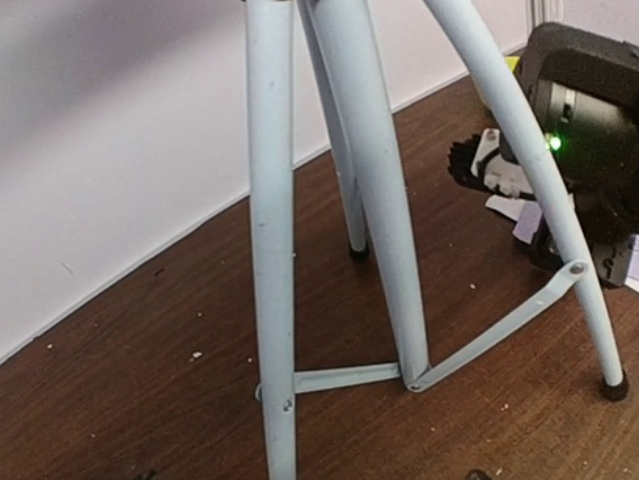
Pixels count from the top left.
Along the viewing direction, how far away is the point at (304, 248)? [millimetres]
448mm
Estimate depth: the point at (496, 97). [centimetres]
14.3cm
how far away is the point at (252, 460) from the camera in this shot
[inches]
11.6in
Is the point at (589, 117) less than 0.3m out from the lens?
yes
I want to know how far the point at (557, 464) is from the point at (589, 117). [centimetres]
21.6cm
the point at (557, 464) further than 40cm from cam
no
